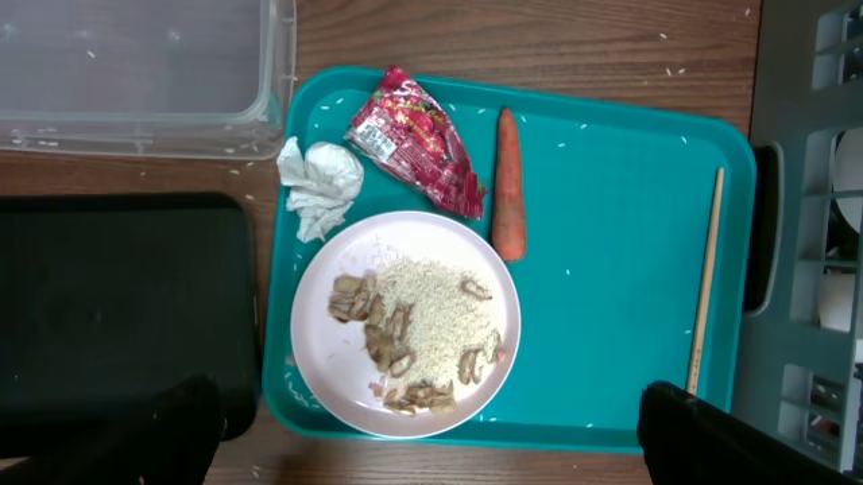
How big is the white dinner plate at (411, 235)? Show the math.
Physical span ≈ 18.7 cm
Edges: (291, 325), (519, 325)
Span in the image = 519 − 291 = 228 px
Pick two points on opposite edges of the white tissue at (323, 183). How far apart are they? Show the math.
Physical span ≈ 6.6 cm
Edges: (314, 144), (334, 227)
Span in the image = √((334 − 314)² + (227 − 144)²) = 85 px
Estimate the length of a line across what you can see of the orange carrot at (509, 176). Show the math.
Physical span ≈ 12.7 cm
Edges: (509, 111), (509, 260)
Span in the image = 260 − 111 = 149 px
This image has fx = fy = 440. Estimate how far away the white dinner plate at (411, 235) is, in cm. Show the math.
Depth = focal length × physical span ÷ span in the image = 440 × 18.7 ÷ 228 = 36.1 cm
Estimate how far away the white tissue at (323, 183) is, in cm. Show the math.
Depth = focal length × physical span ÷ span in the image = 440 × 6.6 ÷ 85 = 34.2 cm
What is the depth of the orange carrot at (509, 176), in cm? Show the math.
Depth = focal length × physical span ÷ span in the image = 440 × 12.7 ÷ 149 = 37.5 cm
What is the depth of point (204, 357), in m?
0.35
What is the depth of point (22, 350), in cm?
34.2
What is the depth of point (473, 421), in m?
0.39
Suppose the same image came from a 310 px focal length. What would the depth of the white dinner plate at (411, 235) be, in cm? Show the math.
Depth = focal length × physical span ÷ span in the image = 310 × 18.7 ÷ 228 = 25.4 cm
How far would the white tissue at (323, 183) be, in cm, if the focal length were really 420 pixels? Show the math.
Depth = focal length × physical span ÷ span in the image = 420 × 6.6 ÷ 85 = 32.6 cm
